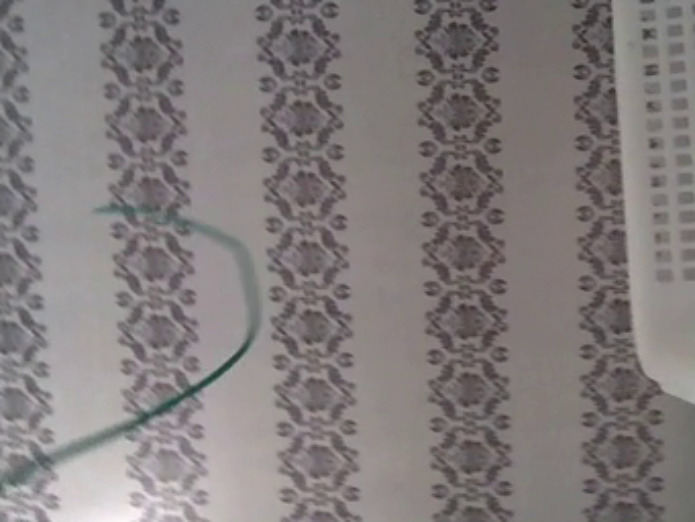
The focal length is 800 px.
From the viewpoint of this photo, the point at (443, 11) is 67 centimeters away.
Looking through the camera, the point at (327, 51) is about 69 centimeters away.
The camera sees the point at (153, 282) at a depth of 72 centimeters.
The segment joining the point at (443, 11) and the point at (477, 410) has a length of 34 centimeters.
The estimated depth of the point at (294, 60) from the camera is 69 centimeters.
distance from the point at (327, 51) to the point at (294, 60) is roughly 3 centimeters
